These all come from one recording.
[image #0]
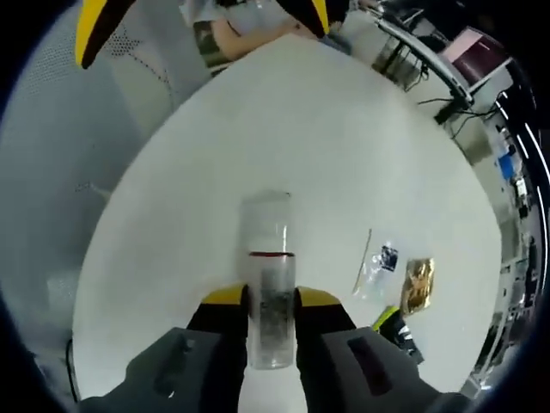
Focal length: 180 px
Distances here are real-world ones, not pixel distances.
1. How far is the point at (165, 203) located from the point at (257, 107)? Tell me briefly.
Around 13.3 cm, point to point.
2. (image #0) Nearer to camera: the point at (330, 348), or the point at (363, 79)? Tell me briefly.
The point at (330, 348) sits closer.
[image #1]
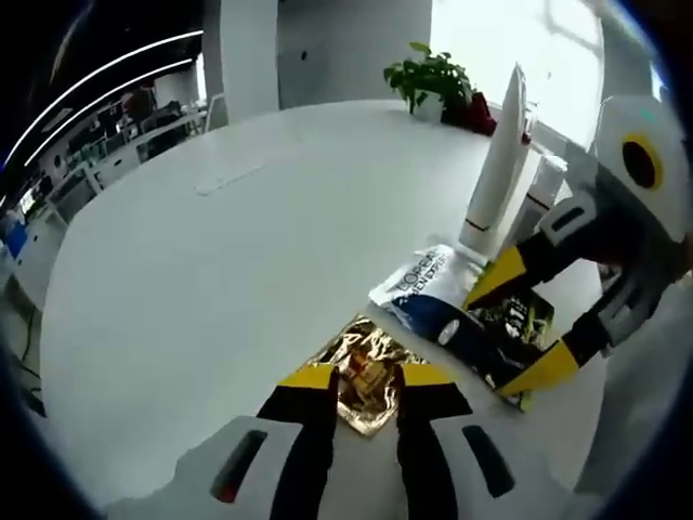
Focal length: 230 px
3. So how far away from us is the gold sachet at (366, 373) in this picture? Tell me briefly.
13.6 cm, roughly.
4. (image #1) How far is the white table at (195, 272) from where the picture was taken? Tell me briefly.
The depth is 19.0 cm.
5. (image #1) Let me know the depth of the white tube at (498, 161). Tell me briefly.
Somewhere near 14.9 cm.
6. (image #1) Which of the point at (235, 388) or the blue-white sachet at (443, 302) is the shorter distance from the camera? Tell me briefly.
The point at (235, 388) is in front.
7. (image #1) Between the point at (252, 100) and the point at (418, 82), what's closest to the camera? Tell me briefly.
Pretty sure it's the point at (418, 82).
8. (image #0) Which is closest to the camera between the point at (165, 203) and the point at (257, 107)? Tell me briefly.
the point at (165, 203)
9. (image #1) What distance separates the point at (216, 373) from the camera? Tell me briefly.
12.7 cm from the camera.
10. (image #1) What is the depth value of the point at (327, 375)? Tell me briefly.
Roughly 8.7 cm.
